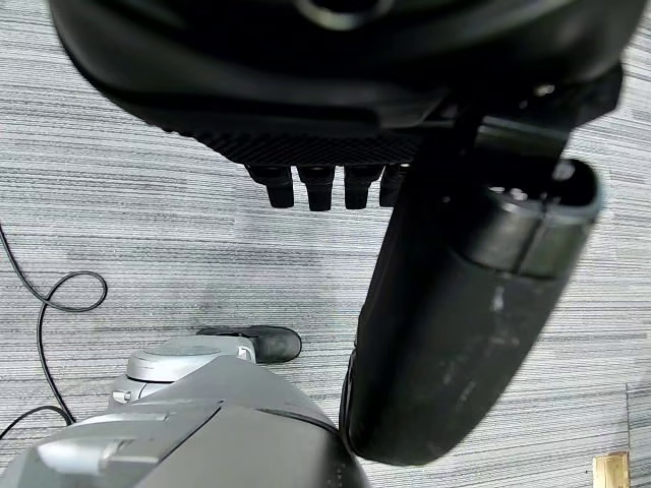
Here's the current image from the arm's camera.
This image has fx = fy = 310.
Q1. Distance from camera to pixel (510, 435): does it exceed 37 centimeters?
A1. yes

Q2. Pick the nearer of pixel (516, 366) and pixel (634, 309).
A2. pixel (516, 366)

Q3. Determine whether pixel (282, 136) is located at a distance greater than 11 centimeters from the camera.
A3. no

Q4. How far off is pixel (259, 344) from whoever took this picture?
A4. 52.9 centimeters

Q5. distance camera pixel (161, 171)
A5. 57.6 centimeters

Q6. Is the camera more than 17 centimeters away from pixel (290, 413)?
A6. no

